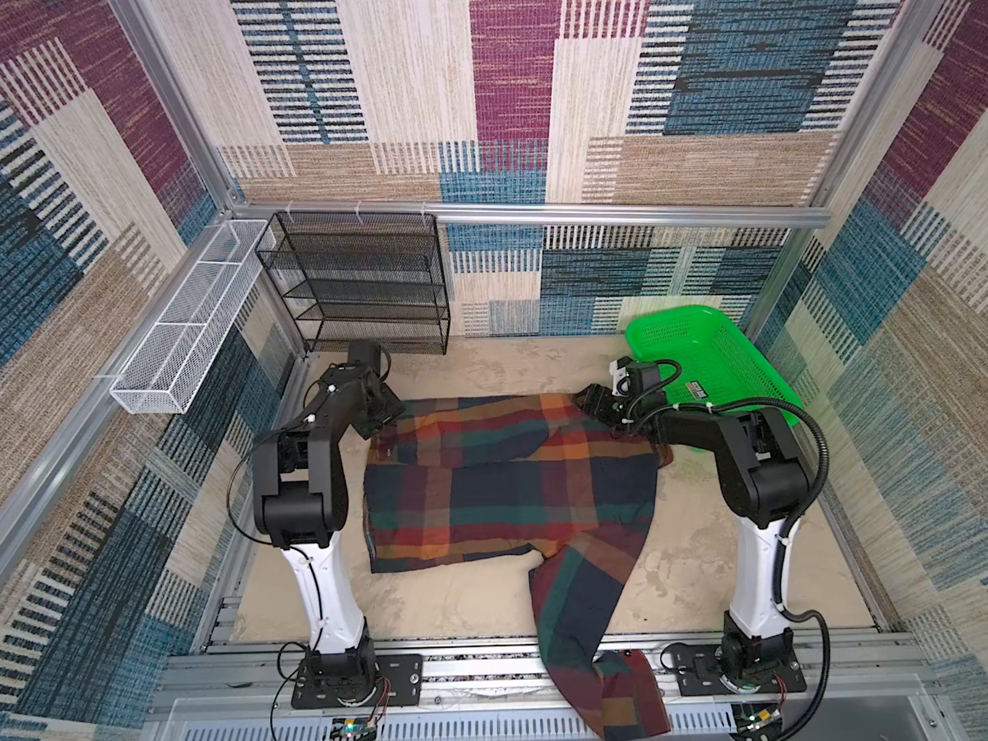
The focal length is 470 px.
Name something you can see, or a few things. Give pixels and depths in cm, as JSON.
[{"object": "aluminium frame post", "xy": [817, 207], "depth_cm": 96.3}, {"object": "aluminium back crossbar", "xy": [817, 214], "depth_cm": 96.3}, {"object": "white wire mesh tray", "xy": [173, 360], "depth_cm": 73.1}, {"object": "black wire mesh shelf", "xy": [349, 281], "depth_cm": 112.8}]
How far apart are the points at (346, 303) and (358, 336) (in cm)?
10.0
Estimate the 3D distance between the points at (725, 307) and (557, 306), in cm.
43.5
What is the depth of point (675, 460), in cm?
100.1
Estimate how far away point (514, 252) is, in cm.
108.0
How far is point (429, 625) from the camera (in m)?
0.798
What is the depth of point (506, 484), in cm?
96.8
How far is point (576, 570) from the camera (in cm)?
83.7
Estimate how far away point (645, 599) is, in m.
0.830
